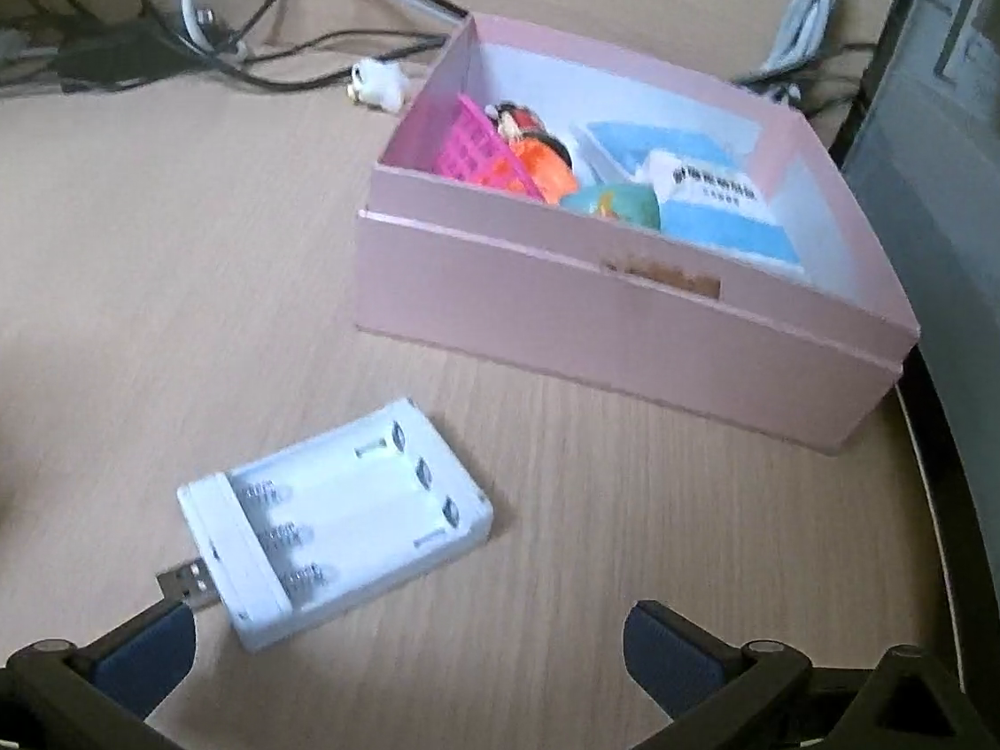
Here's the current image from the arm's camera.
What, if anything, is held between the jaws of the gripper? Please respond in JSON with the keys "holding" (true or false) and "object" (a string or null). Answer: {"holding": false, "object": null}
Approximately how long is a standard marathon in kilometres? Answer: About 42 kilometres
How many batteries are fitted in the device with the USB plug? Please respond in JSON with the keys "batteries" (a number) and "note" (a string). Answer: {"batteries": 0, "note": "No batteries are fitted; the slots of the device are empty."}
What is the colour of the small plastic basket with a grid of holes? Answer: Bright pink
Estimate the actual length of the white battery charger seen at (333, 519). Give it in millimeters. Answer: Around 90 millimetres, longest side.
